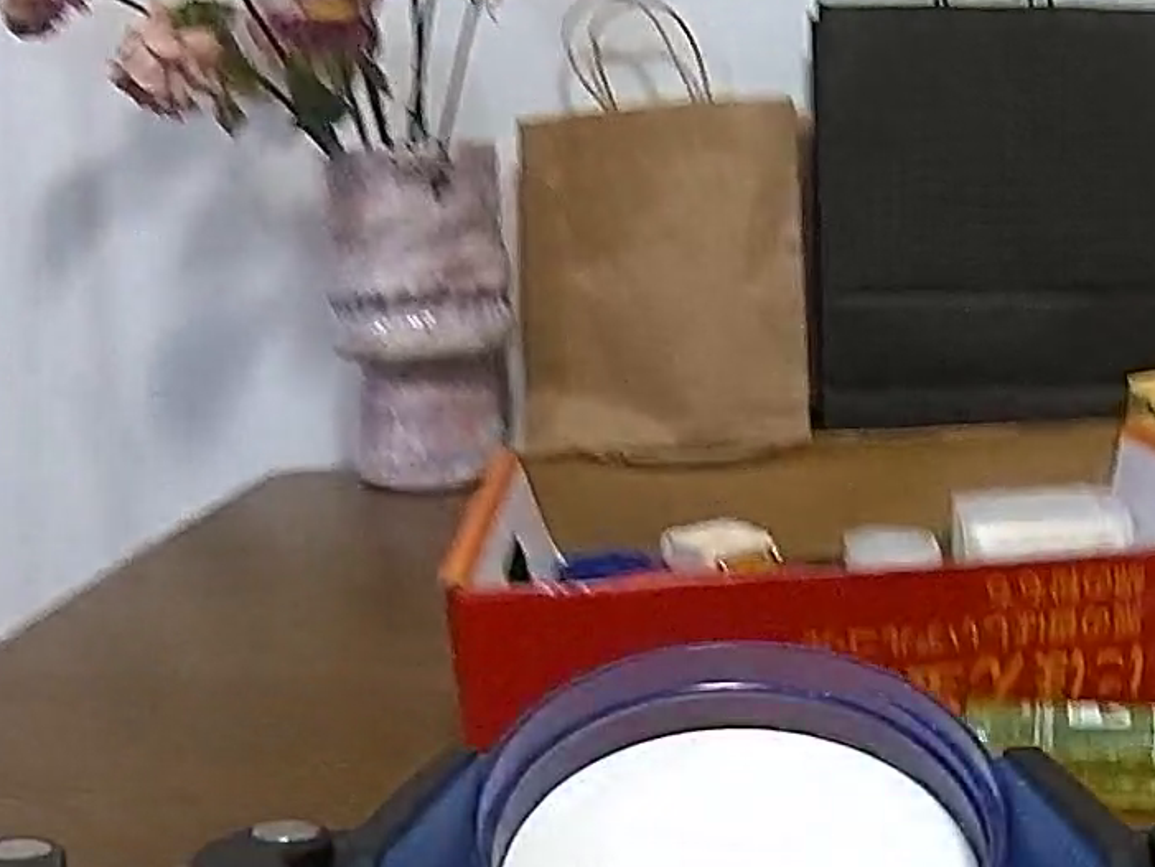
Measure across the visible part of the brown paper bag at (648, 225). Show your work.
True size ≈ 20.5 cm
Endpoints: (519, 228), (801, 222)
Size in pixels = √((801 − 519)² + (228 − 222)²) = 282 px
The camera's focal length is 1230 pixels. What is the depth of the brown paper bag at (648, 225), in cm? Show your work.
Depth = focal length × true size ÷ size in pixels = 1230 × 20.5 ÷ 282 = 89.4 cm
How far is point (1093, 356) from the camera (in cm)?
79.2
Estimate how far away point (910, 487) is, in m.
0.625
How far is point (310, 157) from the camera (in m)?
0.897
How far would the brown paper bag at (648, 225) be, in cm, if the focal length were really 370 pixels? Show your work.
Depth = focal length × true size ÷ size in pixels = 370 × 20.5 ÷ 282 = 26.9 cm
